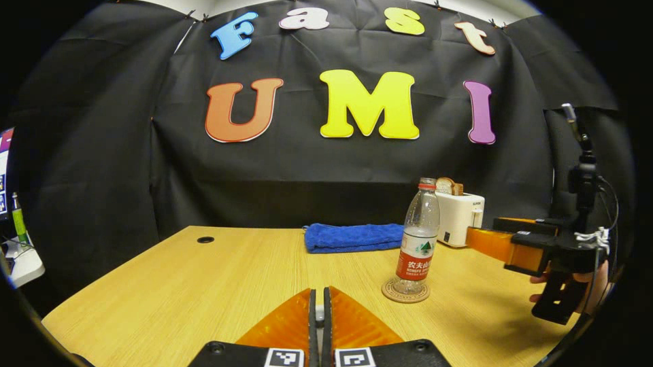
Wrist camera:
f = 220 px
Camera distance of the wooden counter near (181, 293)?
Depth: 26.8 cm.
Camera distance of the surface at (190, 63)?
Depth: 70.6 cm.
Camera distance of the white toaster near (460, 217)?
Depth: 50.0 cm.
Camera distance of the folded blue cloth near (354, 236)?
Depth: 57.1 cm.
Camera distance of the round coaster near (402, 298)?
Depth: 29.6 cm.
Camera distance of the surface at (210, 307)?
Depth: 24.8 cm.
